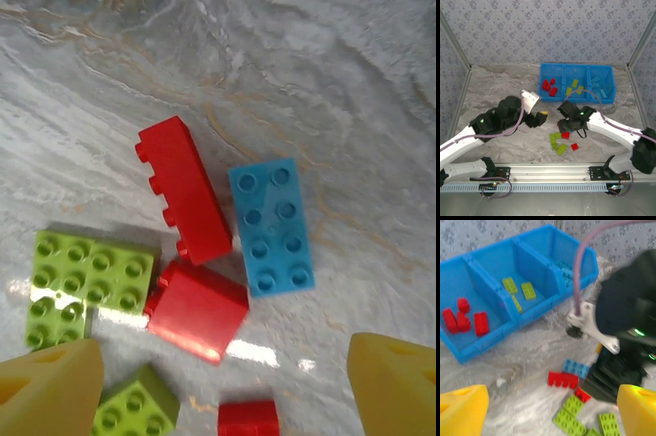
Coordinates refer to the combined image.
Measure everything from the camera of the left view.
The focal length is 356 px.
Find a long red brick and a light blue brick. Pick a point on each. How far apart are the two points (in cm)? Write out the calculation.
Long red brick: at (183, 188), depth ≈ 15.5 cm
Light blue brick: at (273, 225), depth ≈ 16.7 cm
Offset in the image plane ≈ 4.4 cm
Depth offset = 16.7 − 15.5 = 1.2 cm
Total distance = √(offset in the image plane² + depth offset²) = √(4.4² + 1.2²) = 4.6 cm
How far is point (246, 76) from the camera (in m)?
0.179
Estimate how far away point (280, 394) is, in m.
0.196
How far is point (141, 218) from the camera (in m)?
0.188
